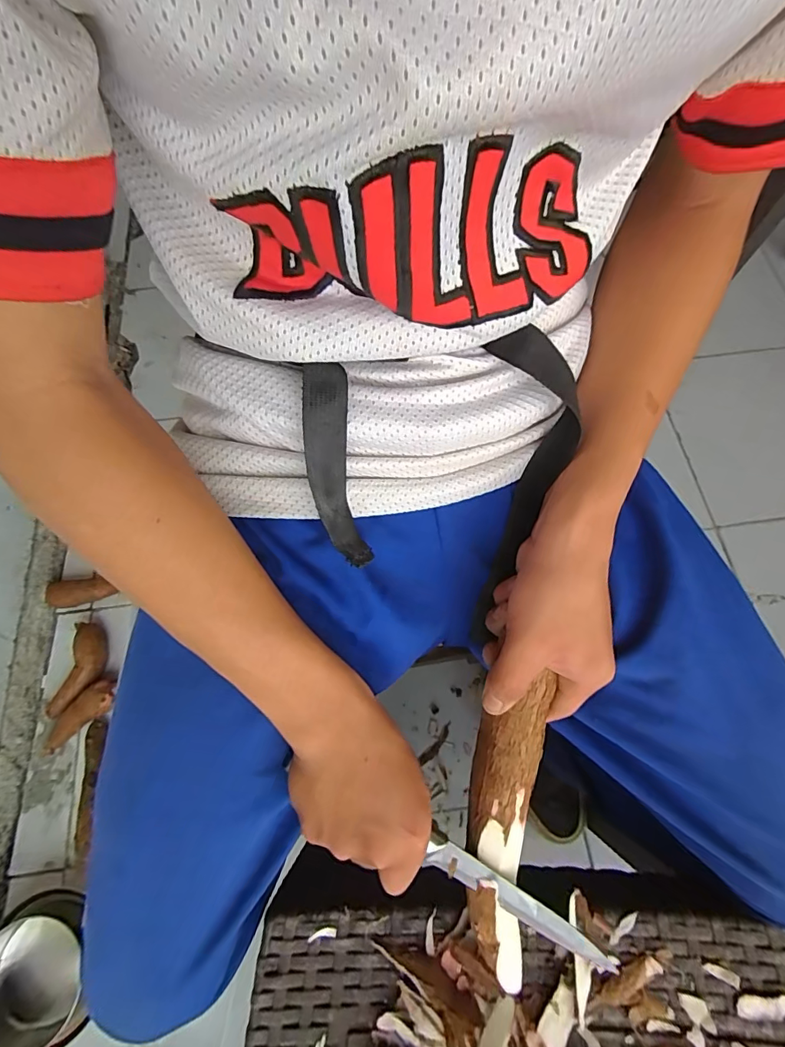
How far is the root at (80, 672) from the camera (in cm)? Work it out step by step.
Edges: (92, 620), (58, 716)
Actual span ≈ 17.2 cm
Span in the image = √((92 − 58)² + (716 − 620)²) = 102 px
Focal length ≈ 450 px
Depth = focal length × actual span / span in the image = 450 × 17.2 / 102 = 75.9 cm
